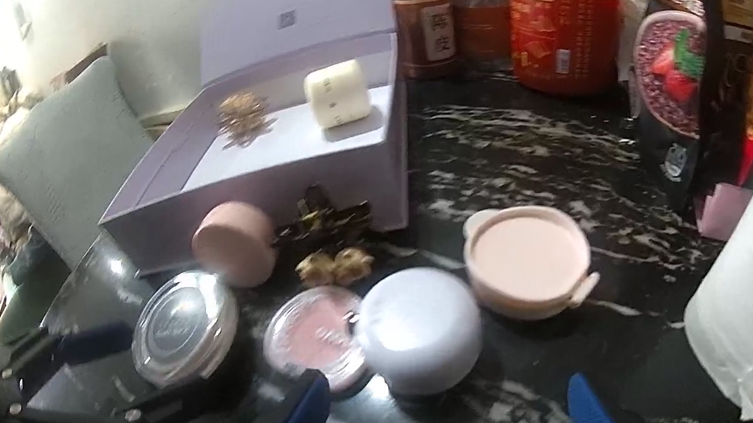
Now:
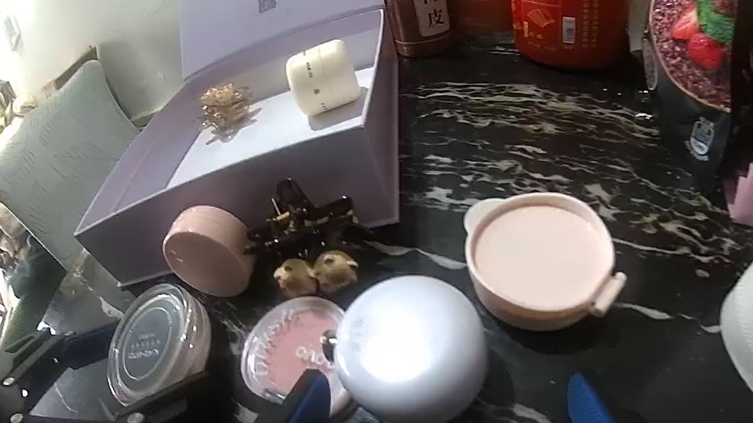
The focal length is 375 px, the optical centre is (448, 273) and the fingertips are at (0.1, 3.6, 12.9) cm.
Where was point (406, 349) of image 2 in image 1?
[416, 325]
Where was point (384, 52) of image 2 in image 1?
[396, 74]
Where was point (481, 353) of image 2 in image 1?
[477, 336]
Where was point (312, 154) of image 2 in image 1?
[333, 164]
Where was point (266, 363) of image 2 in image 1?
[287, 342]
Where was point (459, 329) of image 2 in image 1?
[459, 315]
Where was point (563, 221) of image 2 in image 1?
[547, 230]
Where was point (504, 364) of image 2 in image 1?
[495, 346]
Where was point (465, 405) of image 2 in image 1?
[461, 378]
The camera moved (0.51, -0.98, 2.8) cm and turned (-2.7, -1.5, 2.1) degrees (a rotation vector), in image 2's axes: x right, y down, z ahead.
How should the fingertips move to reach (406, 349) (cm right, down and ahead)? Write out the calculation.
Same point in image 1: (416, 325)
Lens distortion: small
Without the rotation = (416, 325) rotated by (2.7, 1.5, -2.1) degrees = (428, 308)
Disparity in y = 308 - 349 = -41 px
Pixels from centre = 308 - 273 = 35 px
Depth = (focal length * move down - pixels from centre * move ahead) / disparity = (375 * (-0.98) - 35 * 2.8) / (-41) = (-367.5 - 98) / (-41) = -465.5 / (-41) = 11.4 cm
Right of the camera = (x - centre x) * depth / focal length = (406 - 448) * 11.4 / 375 = -1.3 cm
Down from the camera = (y - centre y) * depth / focal length = (349 - 273) * 11.4 / 375 = 2.3 cm
From the fingertips = (right, down, depth) - fingertips = (-1.3, 2.3, 11.4) - (0.1, 3.6, 12.9) = (-1.4, -1.3, -1.5) cm
If I closed now, would that point be between the fingertips? maybe
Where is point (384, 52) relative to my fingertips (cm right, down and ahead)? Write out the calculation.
Same point in image 1: (396, 74)
Lens distortion: too large to triangulate
Depth ~ 22.1 cm
Right of the camera ~ -4.4 cm
Down from the camera ~ -15.1 cm
From the fingertips = (right, down, depth) - fingertips = (-4.4, -15.1, 22.1) - (0.1, 3.6, 12.9) = (-4.5, -18.7, 9.2) cm
If I closed now, would that point be between the fingertips? no
